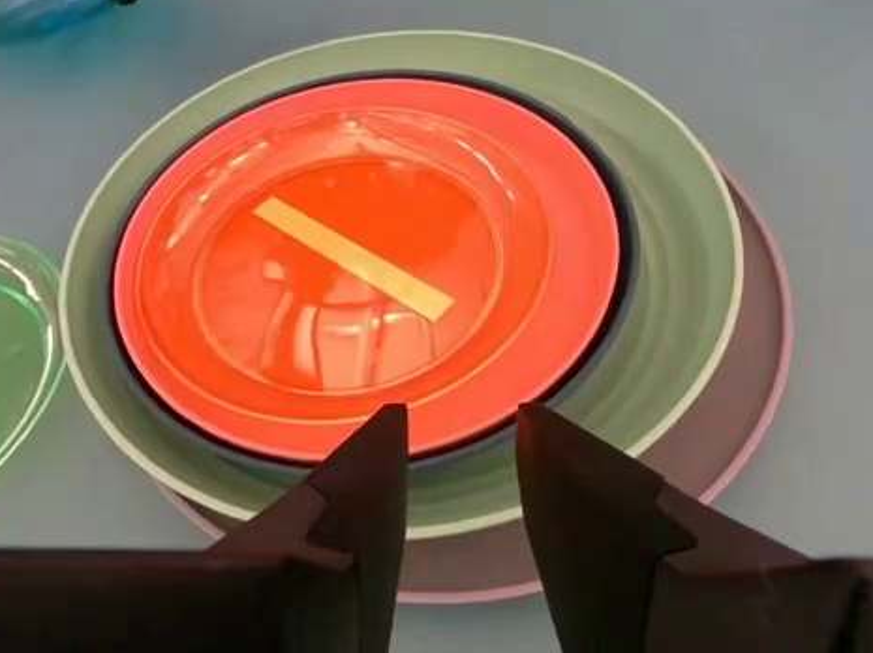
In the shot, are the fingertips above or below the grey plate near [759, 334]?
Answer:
below
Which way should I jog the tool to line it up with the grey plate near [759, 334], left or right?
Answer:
right
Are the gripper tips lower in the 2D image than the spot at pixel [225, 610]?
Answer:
no
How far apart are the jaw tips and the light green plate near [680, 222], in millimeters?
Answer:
175 millimeters
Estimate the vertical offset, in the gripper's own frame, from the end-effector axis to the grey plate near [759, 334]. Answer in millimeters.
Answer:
26 millimeters down
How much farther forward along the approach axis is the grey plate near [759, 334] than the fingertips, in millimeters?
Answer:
114 millimeters
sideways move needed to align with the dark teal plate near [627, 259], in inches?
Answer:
2.7 inches to the right
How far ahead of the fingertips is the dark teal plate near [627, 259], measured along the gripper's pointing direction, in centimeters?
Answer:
11.0 centimeters
